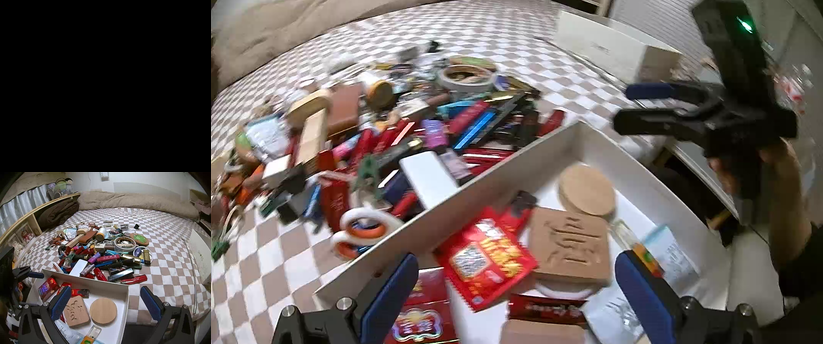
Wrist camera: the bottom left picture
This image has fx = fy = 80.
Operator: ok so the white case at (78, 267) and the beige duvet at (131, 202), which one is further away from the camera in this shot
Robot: the beige duvet
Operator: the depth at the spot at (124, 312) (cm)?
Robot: 16.6 cm
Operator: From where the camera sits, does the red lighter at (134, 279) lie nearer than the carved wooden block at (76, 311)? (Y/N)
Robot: N
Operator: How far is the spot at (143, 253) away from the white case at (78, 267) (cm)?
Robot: 25.2 cm
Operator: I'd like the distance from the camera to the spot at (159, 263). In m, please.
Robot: 0.257 m
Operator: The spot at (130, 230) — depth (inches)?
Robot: 16.7 in
